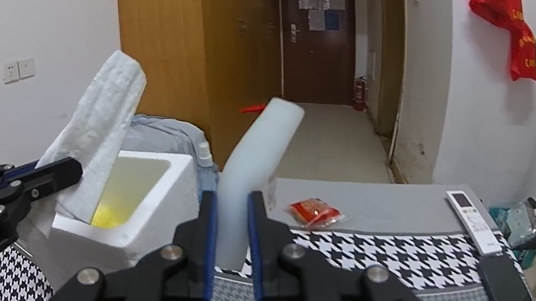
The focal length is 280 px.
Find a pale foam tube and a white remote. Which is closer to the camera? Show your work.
Pale foam tube: pixel (252, 163), depth ≈ 13.8 cm
White remote: pixel (456, 198), depth ≈ 39.5 cm
Comparison: 13.8 < 39.5
Closer to the camera: pale foam tube
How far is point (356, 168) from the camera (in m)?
2.04
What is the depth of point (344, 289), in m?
0.06
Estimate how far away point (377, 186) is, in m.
0.51
